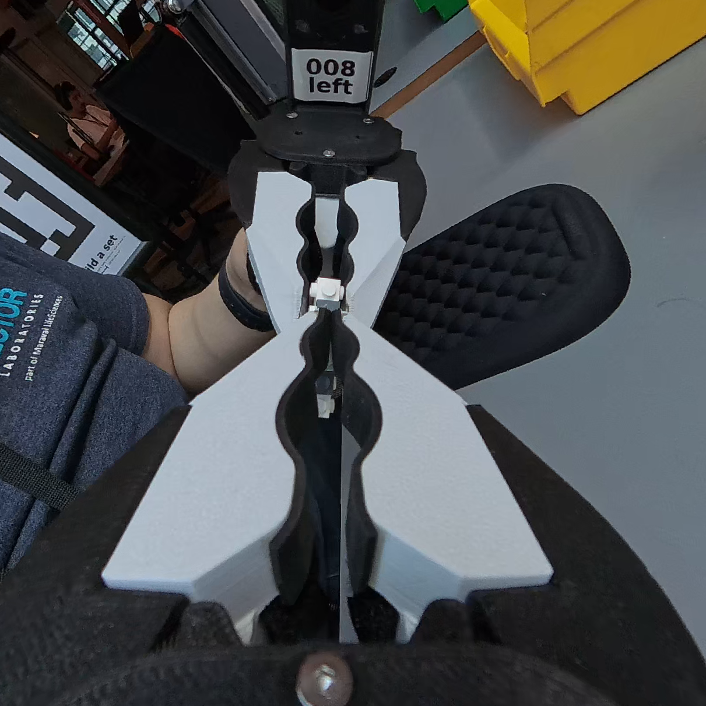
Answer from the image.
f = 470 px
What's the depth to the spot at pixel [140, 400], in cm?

30.6 cm

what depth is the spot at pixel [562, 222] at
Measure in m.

0.274 m

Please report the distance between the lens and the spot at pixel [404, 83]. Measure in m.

0.563 m

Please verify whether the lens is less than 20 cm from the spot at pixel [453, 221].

No

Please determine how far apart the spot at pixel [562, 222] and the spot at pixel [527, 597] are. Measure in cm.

25.5 cm

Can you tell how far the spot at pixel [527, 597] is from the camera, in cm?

6.3 cm

